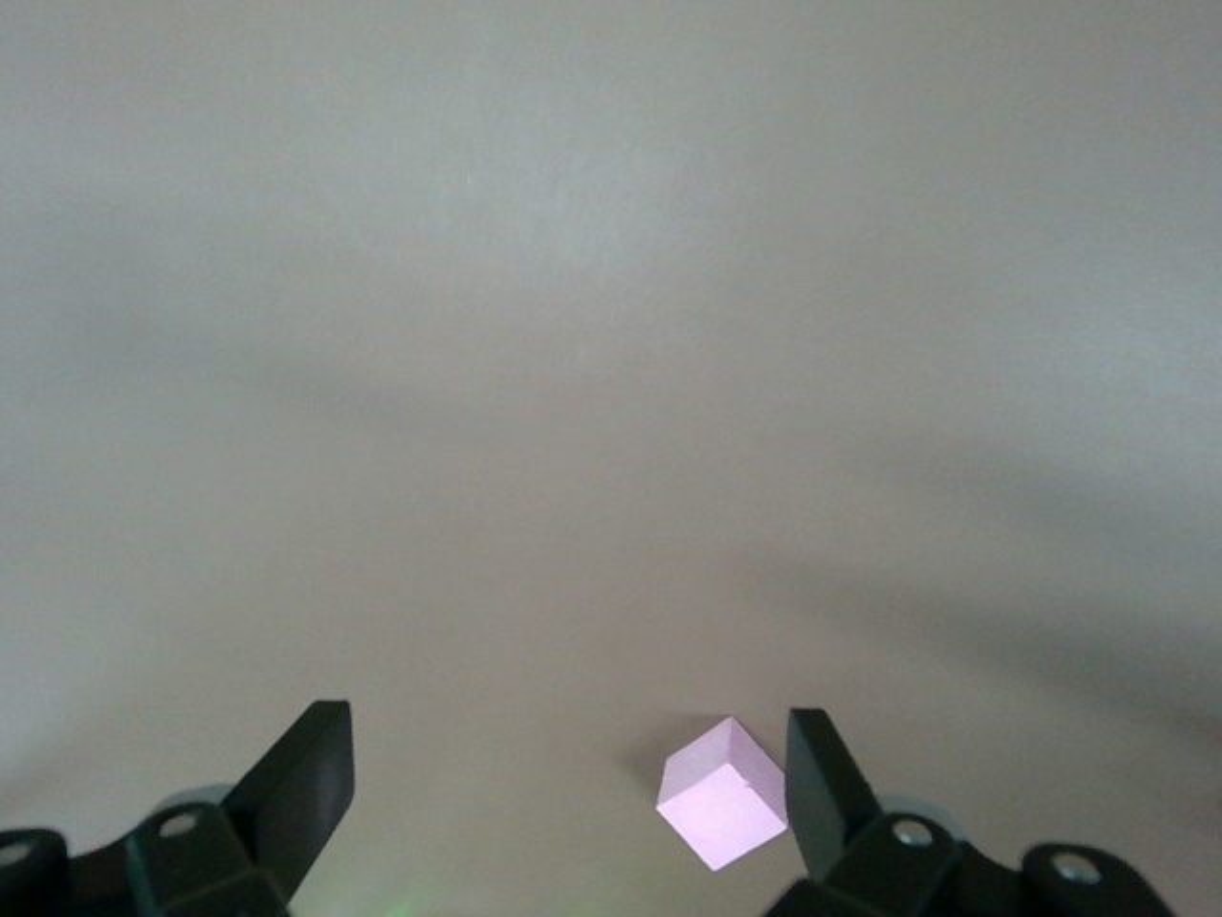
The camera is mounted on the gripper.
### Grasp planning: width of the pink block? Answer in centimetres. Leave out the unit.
8.0

